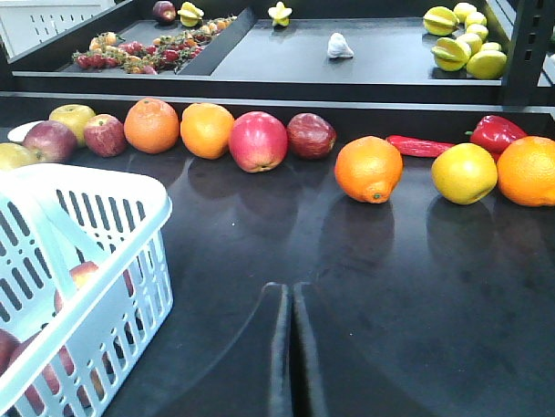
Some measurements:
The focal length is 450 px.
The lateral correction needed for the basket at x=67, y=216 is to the left.
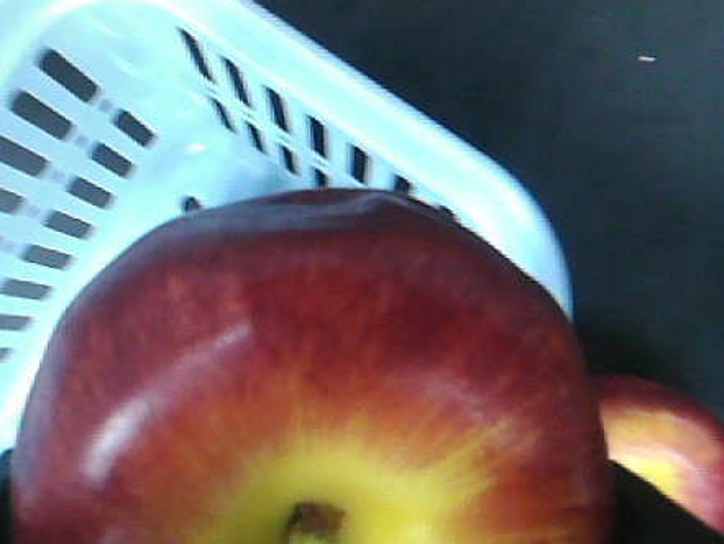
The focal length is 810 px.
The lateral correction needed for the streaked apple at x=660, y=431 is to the right.
